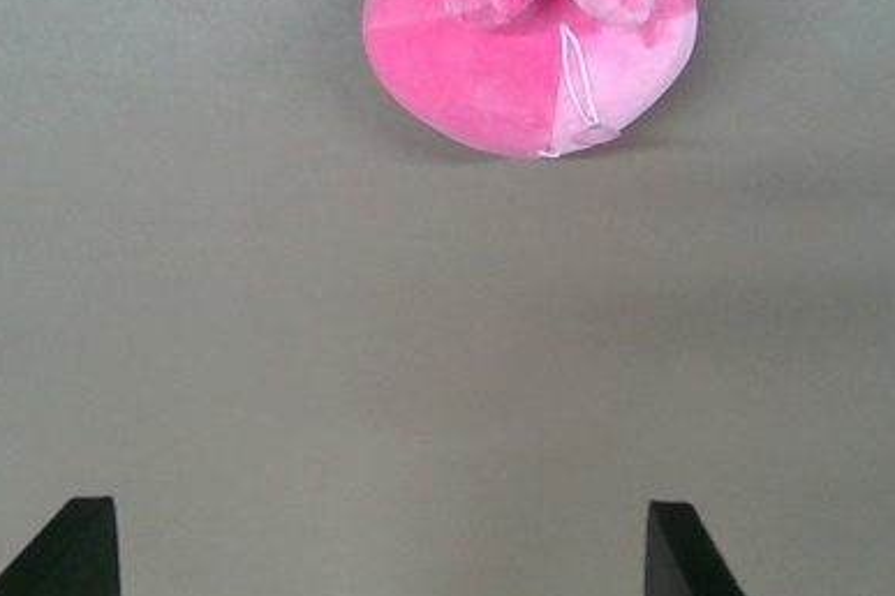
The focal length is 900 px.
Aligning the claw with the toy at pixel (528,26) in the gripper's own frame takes 56 millimeters to the right and 134 millimeters up.
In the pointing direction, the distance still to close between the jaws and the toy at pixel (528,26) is 317 millimeters.
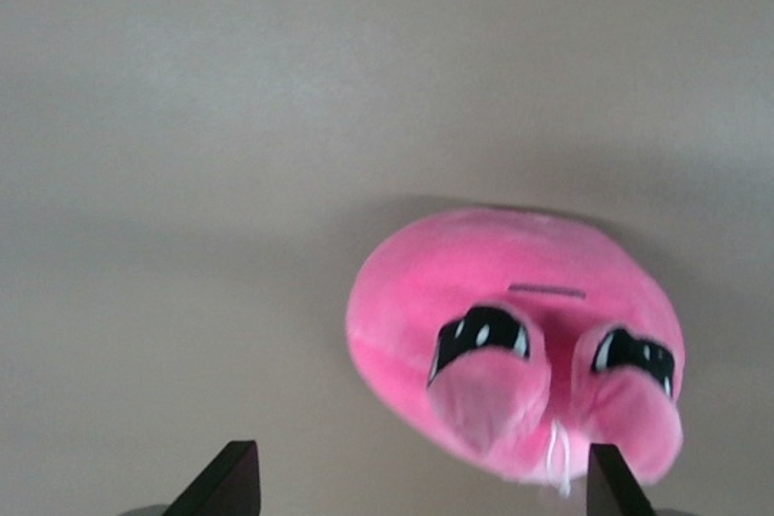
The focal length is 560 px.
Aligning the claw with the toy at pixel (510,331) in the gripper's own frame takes 34 millimeters to the right and 22 millimeters up.
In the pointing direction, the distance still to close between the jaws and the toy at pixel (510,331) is 101 millimeters.
